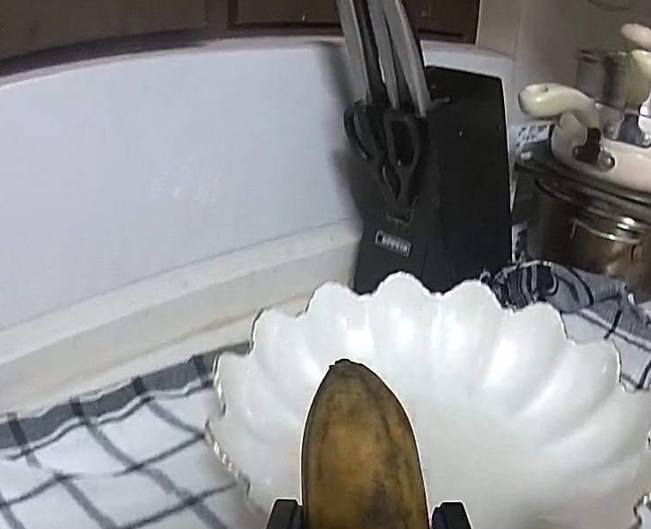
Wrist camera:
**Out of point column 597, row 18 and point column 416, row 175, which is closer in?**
Point column 416, row 175

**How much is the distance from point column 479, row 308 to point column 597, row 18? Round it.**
48 centimeters

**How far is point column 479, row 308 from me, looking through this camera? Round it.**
43 centimeters

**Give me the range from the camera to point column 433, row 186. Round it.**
46 centimeters

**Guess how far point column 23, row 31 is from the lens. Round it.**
35 centimeters

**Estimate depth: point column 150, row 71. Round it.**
40 centimeters

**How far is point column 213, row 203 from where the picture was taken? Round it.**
48 centimeters

